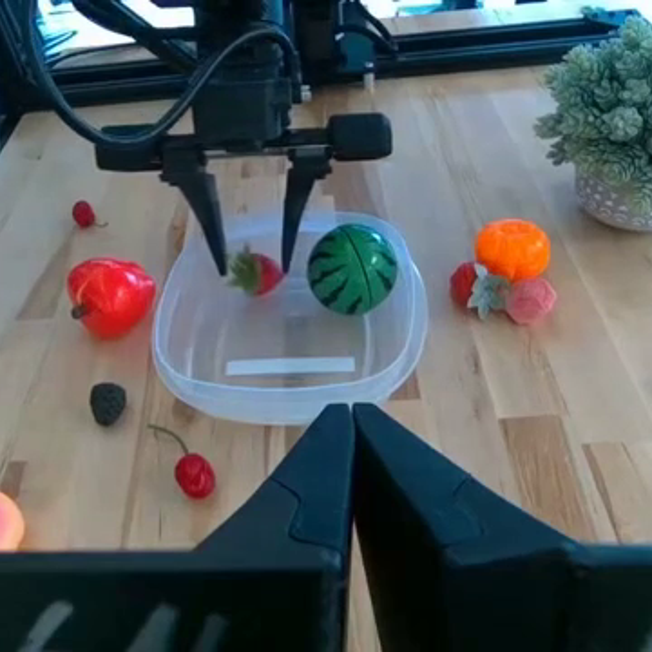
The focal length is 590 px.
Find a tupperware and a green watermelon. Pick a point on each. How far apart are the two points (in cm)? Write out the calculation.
Tupperware: pixel (287, 345), depth: about 42.3 cm
Green watermelon: pixel (348, 265), depth: about 38.1 cm
Offset across the image: about 6.7 cm
Depth offset = 42.3 - 38.1 = 4.2 cm
Total distance = sqrt(offset across the image^2 + depth offset^2) = sqrt(6.7^2 + 4.2^2) = 7.9 cm
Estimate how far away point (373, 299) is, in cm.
39.1
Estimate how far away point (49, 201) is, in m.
0.578
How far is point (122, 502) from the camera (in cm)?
34.6
